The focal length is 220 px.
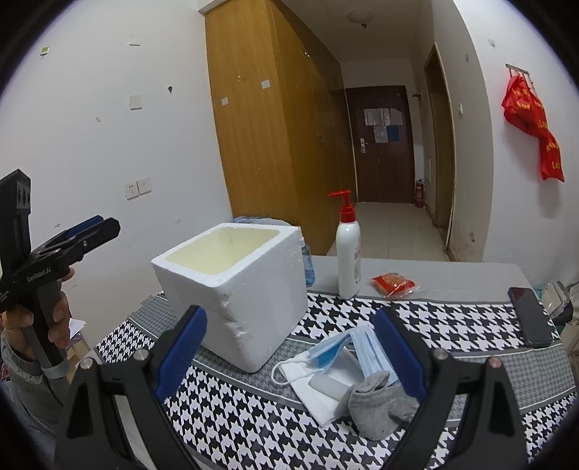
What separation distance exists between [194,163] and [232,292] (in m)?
1.412

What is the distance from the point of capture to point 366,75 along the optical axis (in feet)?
8.870

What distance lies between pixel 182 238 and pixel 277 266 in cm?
123.6

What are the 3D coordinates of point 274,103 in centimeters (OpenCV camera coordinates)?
(-10.2, -93.3, 122.8)

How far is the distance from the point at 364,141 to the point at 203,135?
9.243 ft

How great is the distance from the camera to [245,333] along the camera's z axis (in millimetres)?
249

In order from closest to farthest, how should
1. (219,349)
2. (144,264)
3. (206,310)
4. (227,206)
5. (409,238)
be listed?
(206,310), (219,349), (144,264), (227,206), (409,238)

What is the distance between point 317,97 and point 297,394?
2.271 m

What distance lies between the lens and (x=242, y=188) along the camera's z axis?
1632 mm

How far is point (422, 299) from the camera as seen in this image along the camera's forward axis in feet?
1.153

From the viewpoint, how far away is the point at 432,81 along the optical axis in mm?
1585

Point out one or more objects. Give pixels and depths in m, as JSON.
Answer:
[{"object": "grey sock", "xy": [379, 405], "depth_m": 0.168}, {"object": "white foam box", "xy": [253, 289], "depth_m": 0.257}, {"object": "checked tablecloth", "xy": [452, 325], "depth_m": 0.276}, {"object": "white mask", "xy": [307, 383], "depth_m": 0.249}, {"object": "pump bottle", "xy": [348, 253], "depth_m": 0.367}, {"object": "red packet", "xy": [392, 284], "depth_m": 0.383}]

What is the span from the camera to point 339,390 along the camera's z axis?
228 millimetres

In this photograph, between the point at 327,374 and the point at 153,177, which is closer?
the point at 327,374

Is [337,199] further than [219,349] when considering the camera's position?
Yes

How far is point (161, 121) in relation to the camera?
1.040 meters

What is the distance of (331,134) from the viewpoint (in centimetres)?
226.1

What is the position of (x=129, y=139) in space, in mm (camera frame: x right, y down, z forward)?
(-893, -592, 879)
